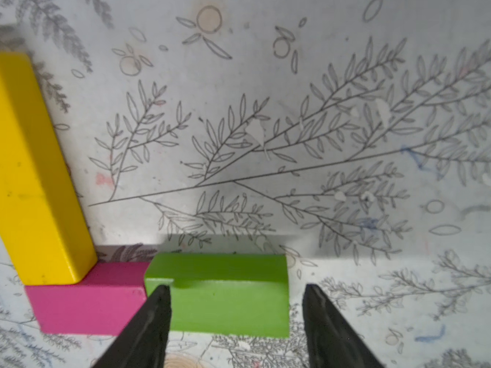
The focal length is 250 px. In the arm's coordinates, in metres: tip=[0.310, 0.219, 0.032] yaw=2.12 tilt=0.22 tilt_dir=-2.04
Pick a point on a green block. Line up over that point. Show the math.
Green block: pixel (222, 296)
Where the gripper would land: (239, 289)
Offset right in the image ≈ -0.007 m
Offset up in the image ≈ -0.004 m
Image right, in the arm's axes = (cos(yaw), sin(yaw)) = (cos(2.12), sin(2.12)) = (-0.522, 0.853)
Image up, in the arm's axes = (-sin(yaw), cos(yaw)) = (-0.853, -0.522)
Move = offset right × image right + offset up × image up = -0.007 × (-0.522, 0.853) + (-0.004) × (-0.853, -0.522) = (0.007, -0.004) m
Goal = tip + move = (0.310, 0.219) + (0.007, -0.004) = (0.317, 0.215) m
Length of the move = √(0.007² + (-0.004)²) = 0.008 m
Lined up before moving (within 0.02 m)? 0.008 < 0.02, so yes
